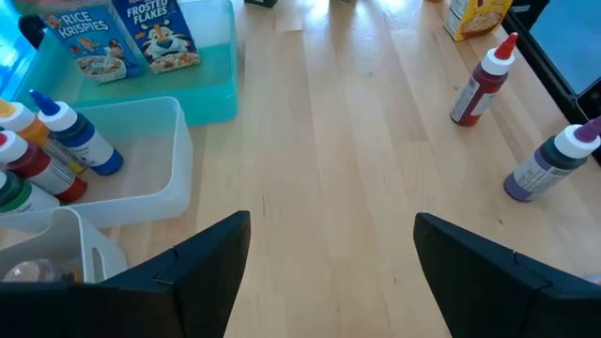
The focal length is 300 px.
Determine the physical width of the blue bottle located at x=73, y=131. 33 mm
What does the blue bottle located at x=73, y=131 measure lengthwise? 115 mm
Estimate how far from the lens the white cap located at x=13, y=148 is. 273 mm
